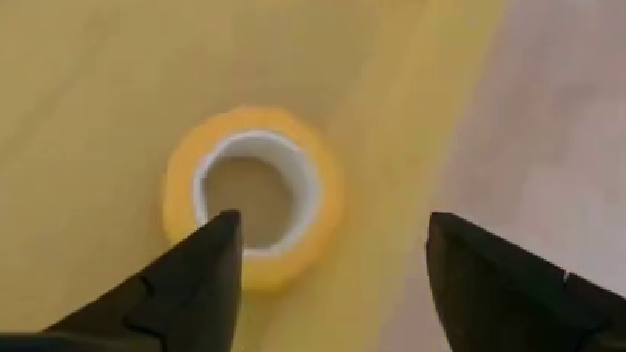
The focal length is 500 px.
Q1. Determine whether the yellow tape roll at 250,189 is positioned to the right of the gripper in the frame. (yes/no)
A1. No

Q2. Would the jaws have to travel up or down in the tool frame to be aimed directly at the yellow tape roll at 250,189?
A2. Down

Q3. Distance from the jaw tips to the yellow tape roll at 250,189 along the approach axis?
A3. 3.0 inches

